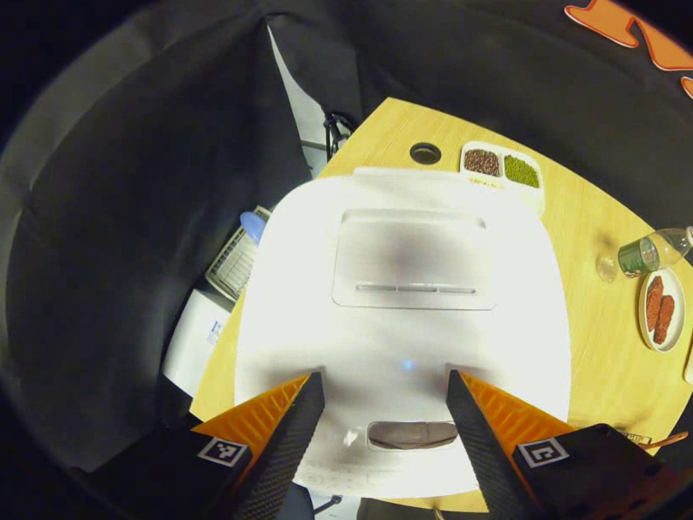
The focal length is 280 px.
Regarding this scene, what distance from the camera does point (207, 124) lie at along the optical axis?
21.47 inches

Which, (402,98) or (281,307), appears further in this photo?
(402,98)

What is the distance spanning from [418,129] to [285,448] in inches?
21.45

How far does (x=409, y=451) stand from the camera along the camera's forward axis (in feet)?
0.423

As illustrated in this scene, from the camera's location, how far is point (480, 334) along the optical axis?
15.5 cm

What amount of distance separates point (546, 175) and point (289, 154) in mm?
890

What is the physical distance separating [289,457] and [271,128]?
3.142 feet

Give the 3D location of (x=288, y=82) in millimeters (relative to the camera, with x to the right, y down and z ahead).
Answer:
(-203, -626, 674)

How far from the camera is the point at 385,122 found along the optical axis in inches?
18.39

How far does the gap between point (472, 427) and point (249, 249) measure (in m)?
1.211

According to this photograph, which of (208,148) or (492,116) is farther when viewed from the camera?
(208,148)

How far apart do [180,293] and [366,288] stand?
0.873 m

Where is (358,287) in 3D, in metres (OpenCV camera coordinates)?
(0.008, 0.021, 0.181)

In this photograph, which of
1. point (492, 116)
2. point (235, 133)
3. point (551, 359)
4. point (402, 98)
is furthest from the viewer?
point (235, 133)

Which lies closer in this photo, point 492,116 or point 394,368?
point 394,368

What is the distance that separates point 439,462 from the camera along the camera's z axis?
0.122m

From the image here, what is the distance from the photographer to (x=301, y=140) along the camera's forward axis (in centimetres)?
107.7

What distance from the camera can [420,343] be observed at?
159 mm

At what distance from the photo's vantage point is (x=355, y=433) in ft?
0.456

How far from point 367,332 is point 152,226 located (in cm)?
66.1

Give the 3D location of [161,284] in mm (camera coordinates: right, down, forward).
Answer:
(-566, 77, 691)

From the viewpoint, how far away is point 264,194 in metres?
1.073

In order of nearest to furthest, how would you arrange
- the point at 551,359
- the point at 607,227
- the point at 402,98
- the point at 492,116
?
the point at 551,359 < the point at 607,227 < the point at 492,116 < the point at 402,98
